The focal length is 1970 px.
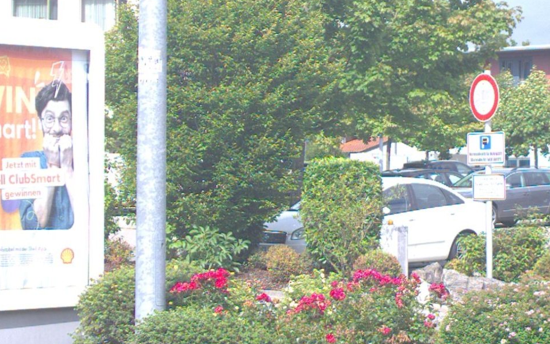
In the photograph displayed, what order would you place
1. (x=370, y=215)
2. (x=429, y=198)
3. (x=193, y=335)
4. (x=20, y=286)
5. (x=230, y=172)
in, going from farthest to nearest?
(x=429, y=198)
(x=230, y=172)
(x=370, y=215)
(x=20, y=286)
(x=193, y=335)

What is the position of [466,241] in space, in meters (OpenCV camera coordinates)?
(2.94, 1.07, 30.16)

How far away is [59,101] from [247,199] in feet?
44.8

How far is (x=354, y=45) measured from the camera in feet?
98.7

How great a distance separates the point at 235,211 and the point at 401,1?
15.3 ft

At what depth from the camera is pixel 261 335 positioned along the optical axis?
11.8 metres

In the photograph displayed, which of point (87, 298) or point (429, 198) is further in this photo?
point (429, 198)

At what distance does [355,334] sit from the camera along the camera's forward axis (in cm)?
1124

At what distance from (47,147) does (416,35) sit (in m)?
17.5

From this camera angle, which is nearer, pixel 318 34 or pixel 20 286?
pixel 20 286

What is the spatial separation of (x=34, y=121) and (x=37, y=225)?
0.71 meters

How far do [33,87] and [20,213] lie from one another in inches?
33.7

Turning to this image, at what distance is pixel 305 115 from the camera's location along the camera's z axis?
26.8 meters

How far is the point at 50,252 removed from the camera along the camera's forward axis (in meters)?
13.6

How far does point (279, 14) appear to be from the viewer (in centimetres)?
2661

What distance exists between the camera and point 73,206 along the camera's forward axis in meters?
13.7

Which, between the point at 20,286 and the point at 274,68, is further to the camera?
the point at 274,68

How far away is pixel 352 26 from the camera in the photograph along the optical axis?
30.3 metres

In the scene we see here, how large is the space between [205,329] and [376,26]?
18238 millimetres

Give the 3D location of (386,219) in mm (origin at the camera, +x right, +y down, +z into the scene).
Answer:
(1475, 622, 26078)

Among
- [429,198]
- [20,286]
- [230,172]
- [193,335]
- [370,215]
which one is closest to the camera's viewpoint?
[193,335]

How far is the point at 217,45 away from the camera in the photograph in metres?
26.4

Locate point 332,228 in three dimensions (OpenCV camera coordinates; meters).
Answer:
(0.73, 0.71, 25.05)
